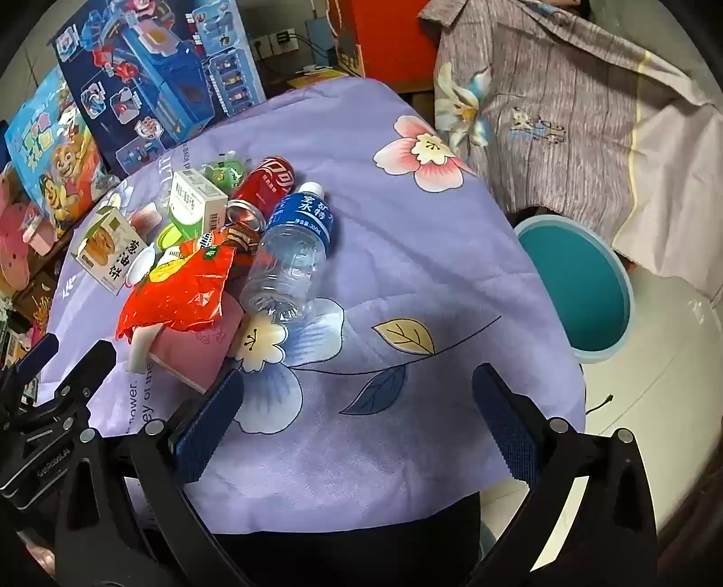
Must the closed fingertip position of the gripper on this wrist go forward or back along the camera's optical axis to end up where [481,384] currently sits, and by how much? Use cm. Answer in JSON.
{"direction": "back", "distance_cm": 2.9}

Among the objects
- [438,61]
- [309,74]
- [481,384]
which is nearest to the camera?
[481,384]

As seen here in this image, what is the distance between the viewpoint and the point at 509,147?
424mm

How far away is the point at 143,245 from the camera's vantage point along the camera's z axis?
33.2 centimetres

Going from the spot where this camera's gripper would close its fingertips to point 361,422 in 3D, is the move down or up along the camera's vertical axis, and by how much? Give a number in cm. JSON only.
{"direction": "down", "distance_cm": 6.4}

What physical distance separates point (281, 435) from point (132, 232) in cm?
36.1

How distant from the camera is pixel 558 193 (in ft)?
1.141

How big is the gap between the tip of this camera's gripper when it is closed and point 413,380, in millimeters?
94

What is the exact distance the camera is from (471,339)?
21.3 centimetres

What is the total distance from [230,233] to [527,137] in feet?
1.746

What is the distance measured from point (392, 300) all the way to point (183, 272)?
0.609 feet

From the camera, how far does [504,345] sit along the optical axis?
0.203m

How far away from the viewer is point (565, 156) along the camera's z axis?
0.351 m

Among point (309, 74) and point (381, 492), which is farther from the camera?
point (309, 74)

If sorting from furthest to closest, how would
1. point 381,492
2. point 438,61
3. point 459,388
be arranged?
point 438,61 > point 459,388 > point 381,492

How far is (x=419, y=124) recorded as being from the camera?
13.88 inches

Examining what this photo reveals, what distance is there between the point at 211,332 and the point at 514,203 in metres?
0.509

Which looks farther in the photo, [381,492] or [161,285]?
[161,285]

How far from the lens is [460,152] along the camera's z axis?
1.770 ft

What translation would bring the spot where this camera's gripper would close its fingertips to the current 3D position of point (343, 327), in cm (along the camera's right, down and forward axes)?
(-1.3, -0.5, 10.6)

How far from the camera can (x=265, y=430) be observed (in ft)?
0.637

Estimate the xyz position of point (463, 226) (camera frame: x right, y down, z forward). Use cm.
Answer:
(11.1, -6.6, 27.0)

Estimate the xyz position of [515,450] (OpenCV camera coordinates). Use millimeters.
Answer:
(51, 51, 67)

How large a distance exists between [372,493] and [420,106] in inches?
27.63

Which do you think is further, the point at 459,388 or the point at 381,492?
the point at 459,388

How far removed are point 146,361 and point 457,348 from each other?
251mm

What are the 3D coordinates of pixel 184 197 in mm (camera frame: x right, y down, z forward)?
(-220, -118, 290)
